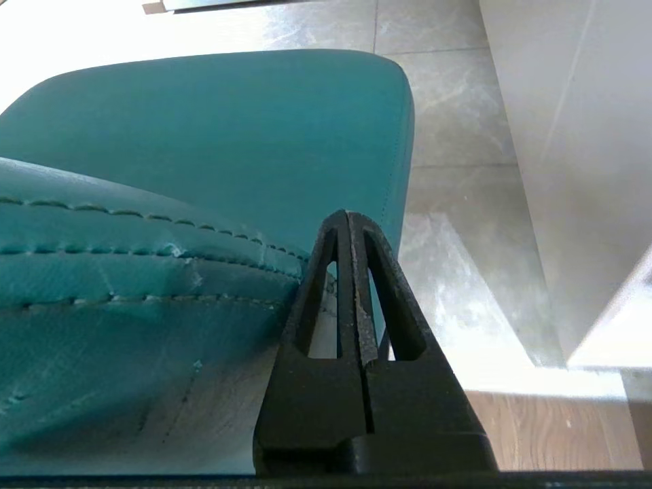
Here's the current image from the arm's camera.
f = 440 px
From the look of it, point (539, 329) is 32.1 inches from the camera.
The distance from the camera to point (546, 280) is 32.0 inches.
The image puts point (438, 48) at a depth of 55.5 inches.
The z-distance from the camera to point (453, 208) is 40.1 inches.
Of point (492, 301) and point (447, 176), the one nearer the lens is point (492, 301).
The camera sees point (453, 220) at a depth of 39.2 inches.
